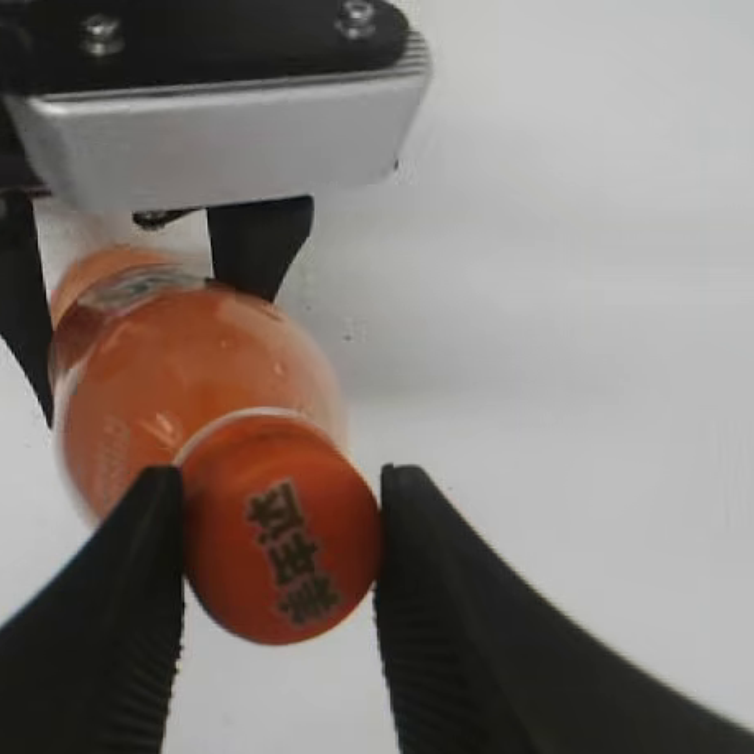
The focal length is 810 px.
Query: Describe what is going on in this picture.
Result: A bottle of orange liquid is seen cap-first against a plain whitish background. Black gripper fingers sit on either side of its cap, while another gripper with a silver and black body is around the bottle farther back.
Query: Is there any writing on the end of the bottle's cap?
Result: Yes, there are dark Chinese characters on it.
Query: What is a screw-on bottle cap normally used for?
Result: Sealing a bottle
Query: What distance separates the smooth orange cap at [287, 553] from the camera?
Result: 10.9 cm
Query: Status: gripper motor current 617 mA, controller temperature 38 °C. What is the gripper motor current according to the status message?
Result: The gripper motor current is 617 mA.
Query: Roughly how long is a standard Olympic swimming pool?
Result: 50 metres
